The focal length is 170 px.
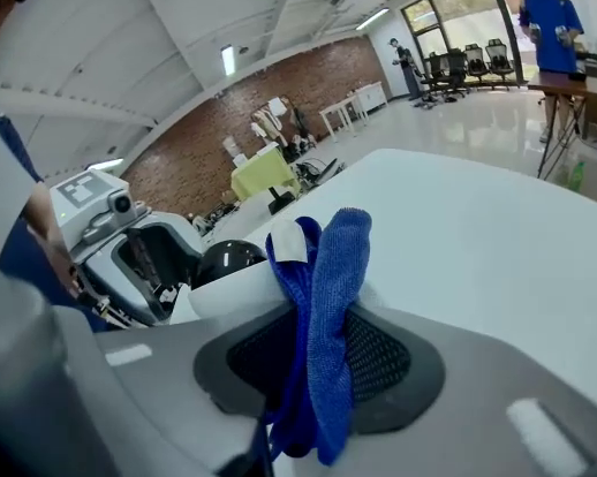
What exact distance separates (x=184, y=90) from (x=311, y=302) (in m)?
4.839

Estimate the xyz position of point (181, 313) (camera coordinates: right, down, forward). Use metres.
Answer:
(-0.238, 0.155, 0.319)

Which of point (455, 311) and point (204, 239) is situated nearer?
point (455, 311)

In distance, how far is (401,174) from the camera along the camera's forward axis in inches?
9.97

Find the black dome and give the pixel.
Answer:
[228,259]

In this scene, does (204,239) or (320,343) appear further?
(204,239)

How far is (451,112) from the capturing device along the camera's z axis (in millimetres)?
1771

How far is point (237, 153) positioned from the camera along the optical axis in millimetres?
3909

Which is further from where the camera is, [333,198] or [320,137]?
[320,137]

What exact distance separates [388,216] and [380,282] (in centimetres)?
9.9

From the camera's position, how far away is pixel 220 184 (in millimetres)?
4241

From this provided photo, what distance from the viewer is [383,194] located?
247 millimetres

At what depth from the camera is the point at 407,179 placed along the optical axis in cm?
23.8

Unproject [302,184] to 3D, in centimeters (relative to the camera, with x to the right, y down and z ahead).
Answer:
(4.5, -71.8, 227.5)

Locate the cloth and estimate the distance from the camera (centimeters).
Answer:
(332, 320), 9.2 centimeters

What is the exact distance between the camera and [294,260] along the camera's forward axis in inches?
4.19

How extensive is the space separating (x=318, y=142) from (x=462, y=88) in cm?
372.6

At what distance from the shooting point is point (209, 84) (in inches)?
118.37

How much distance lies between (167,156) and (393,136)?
4.985 metres
